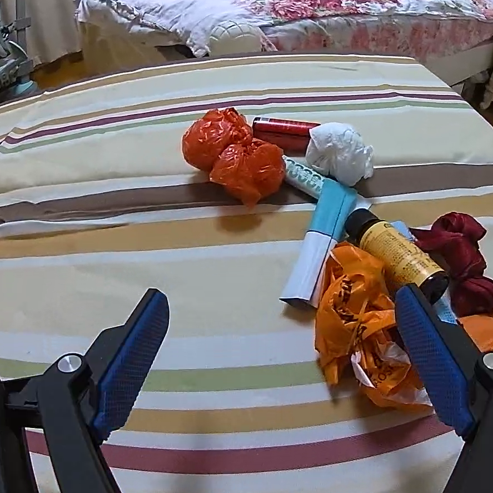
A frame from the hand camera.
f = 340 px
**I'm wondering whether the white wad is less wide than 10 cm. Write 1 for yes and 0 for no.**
1

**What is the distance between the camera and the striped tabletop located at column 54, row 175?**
25.1 cm

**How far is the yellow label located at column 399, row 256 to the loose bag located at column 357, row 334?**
5.2 cm

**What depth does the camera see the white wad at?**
22.1 cm

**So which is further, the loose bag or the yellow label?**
the yellow label

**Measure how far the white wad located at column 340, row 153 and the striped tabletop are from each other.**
23.9 cm

